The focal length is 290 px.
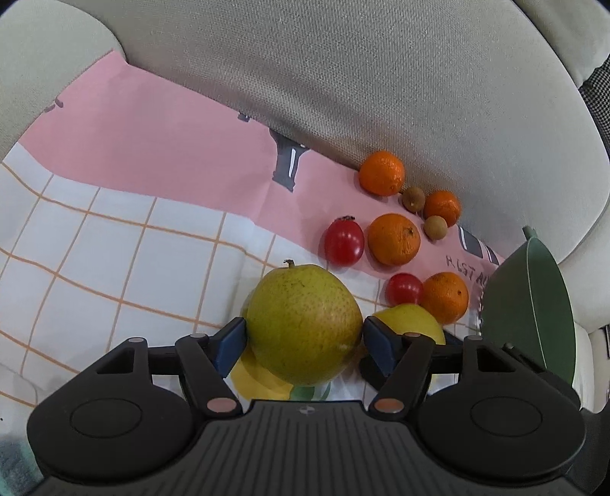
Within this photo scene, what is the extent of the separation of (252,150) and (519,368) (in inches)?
8.00

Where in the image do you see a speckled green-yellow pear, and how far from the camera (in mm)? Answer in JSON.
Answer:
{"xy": [305, 324], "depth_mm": 115}

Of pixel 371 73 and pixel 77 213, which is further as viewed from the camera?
pixel 371 73

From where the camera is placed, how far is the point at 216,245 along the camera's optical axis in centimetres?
15.0

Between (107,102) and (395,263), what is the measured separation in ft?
0.855

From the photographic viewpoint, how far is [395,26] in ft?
0.580

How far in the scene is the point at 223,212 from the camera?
16.0 centimetres

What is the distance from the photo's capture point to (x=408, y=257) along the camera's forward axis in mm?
206

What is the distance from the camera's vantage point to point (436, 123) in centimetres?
23.7

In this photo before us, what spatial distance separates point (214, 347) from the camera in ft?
0.323

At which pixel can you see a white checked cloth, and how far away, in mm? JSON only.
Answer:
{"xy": [95, 267], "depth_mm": 115}

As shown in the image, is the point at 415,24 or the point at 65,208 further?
the point at 415,24

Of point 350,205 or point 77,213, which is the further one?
point 350,205

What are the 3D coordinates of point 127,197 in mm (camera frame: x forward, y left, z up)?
(138, 104, 33)

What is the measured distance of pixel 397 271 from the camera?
0.226 metres

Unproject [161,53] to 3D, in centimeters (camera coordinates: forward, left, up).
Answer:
(19.2, 13.8, 19.1)

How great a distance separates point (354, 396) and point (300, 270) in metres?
0.096

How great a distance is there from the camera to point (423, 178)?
0.281 metres

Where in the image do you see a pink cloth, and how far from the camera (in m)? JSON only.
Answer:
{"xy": [172, 153], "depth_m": 0.165}

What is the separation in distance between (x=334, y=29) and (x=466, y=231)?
0.932ft
